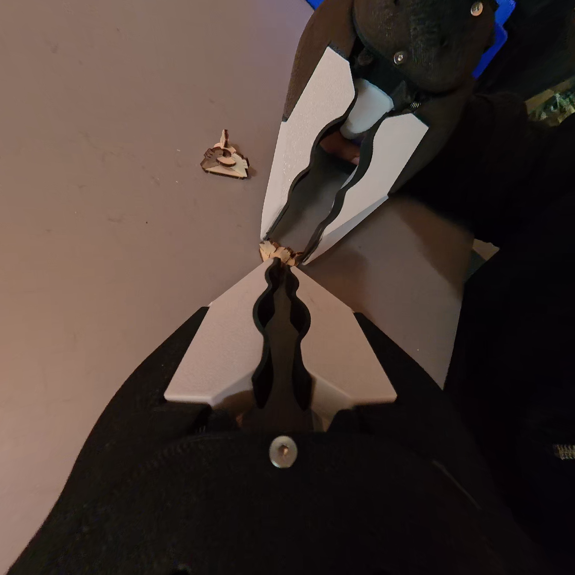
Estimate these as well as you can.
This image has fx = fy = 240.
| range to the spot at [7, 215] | 4.4 inches |
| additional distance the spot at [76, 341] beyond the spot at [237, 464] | 2.4 inches |
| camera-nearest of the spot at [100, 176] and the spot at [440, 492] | The spot at [440, 492] |
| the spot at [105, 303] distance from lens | 4.7 inches |
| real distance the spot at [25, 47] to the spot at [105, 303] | 6.3 inches |
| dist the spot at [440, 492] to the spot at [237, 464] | 1.5 inches |
